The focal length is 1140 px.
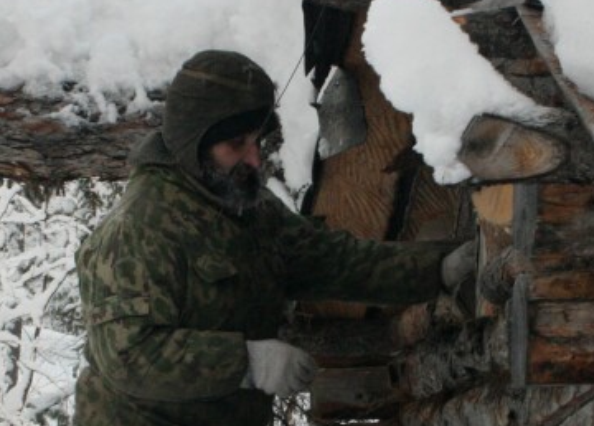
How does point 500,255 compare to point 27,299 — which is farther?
point 27,299

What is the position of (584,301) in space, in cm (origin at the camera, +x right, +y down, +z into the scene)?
(59, 18, 236)

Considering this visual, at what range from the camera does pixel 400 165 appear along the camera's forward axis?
13.1ft

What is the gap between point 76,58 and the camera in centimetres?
457

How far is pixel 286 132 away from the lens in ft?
14.3

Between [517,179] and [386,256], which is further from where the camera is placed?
[386,256]

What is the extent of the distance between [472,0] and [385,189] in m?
1.64

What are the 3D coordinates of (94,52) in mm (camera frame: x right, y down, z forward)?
(-811, -644, 4555)

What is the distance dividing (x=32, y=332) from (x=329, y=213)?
24.4 feet

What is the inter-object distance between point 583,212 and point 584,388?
0.43 m

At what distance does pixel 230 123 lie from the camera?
12.2 feet

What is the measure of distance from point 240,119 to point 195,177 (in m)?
0.24

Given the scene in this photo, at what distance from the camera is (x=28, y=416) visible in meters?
10.6

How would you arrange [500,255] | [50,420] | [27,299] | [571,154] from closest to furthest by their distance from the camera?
[571,154] < [500,255] < [27,299] < [50,420]

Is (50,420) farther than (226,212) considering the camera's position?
Yes

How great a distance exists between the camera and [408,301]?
3778mm

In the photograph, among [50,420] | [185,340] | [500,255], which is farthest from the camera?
[50,420]

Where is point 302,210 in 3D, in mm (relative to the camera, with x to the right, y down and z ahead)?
(21, -8, 4353)

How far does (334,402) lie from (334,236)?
3.11 feet

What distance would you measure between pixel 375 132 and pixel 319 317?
3.45 feet

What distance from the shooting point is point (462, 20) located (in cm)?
216

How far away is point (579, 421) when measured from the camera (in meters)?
2.59

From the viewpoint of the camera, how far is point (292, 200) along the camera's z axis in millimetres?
4478
